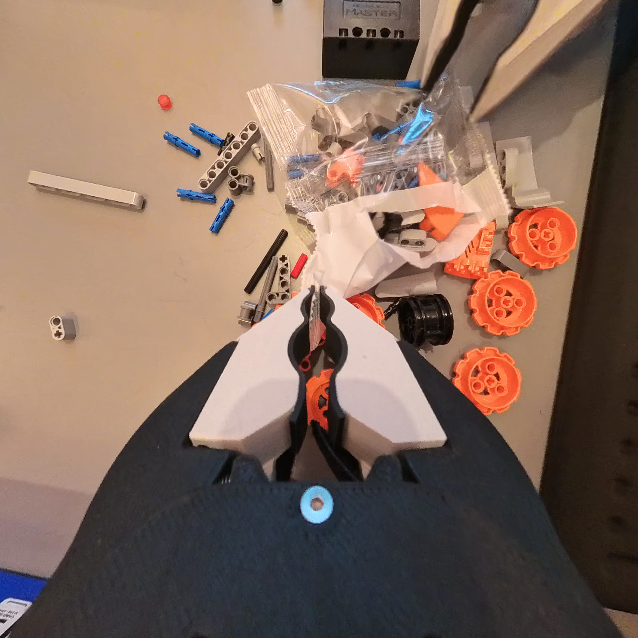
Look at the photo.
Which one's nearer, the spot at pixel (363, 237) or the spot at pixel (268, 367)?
The spot at pixel (268, 367) is in front.

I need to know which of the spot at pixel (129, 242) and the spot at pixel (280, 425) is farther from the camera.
The spot at pixel (129, 242) lies farther out.

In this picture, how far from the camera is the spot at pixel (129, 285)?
Approximately 0.173 m.

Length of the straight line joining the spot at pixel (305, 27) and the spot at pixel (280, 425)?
Estimated: 0.252 m.

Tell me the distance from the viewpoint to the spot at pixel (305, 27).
Depth: 0.182 m.

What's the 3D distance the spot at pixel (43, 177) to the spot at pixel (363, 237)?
About 0.203 m, straight-line.

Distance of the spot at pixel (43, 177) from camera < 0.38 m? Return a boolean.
True

